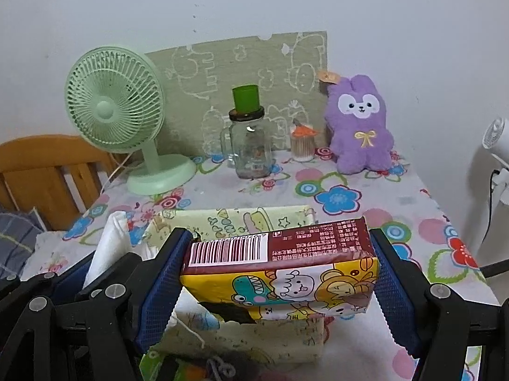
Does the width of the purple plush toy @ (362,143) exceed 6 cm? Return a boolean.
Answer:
True
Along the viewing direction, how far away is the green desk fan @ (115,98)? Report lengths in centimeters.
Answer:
44.0
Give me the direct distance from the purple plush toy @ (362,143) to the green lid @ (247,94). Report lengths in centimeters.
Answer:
24.5
